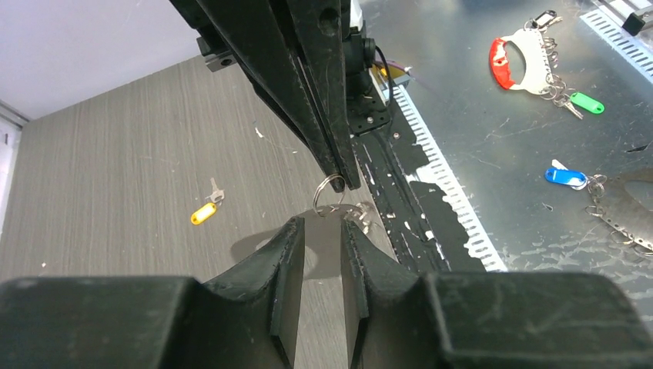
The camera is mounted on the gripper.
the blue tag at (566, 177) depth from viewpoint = 0.467 m
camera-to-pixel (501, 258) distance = 0.445 m
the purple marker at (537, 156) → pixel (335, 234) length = not in frame
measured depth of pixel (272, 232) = 0.534 m
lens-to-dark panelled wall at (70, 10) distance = dark panelled wall not found
